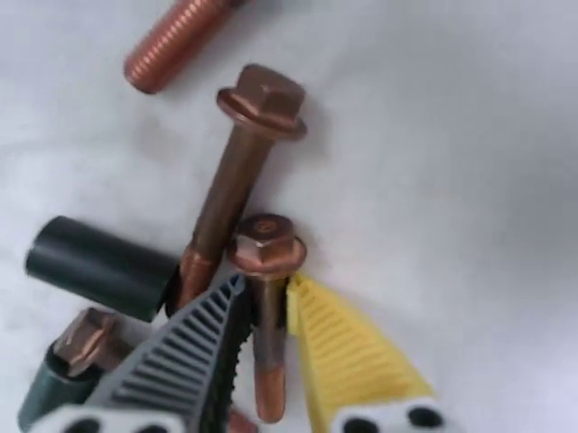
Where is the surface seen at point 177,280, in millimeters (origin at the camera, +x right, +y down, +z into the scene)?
(-35, 19, 127)

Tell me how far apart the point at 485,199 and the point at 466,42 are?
4.2cm

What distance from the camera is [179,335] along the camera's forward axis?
0.319 ft

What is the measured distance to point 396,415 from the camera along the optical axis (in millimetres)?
75

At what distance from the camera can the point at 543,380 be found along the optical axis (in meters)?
0.14

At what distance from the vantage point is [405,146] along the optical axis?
109 millimetres

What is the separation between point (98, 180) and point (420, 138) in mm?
91

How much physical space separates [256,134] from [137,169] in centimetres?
3.8

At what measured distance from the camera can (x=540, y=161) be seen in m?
0.11

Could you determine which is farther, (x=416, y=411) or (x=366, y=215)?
(x=366, y=215)

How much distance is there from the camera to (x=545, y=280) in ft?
0.41

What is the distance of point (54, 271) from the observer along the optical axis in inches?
4.73

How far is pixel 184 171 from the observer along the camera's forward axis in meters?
0.12

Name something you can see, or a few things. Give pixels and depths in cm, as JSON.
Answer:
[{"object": "table", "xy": [452, 135], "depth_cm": 10.7}, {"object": "bolt", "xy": [267, 252], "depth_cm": 10.6}]

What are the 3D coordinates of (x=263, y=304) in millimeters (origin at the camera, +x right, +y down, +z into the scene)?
(-8, 25, 117)

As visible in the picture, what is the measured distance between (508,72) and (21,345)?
0.18 m
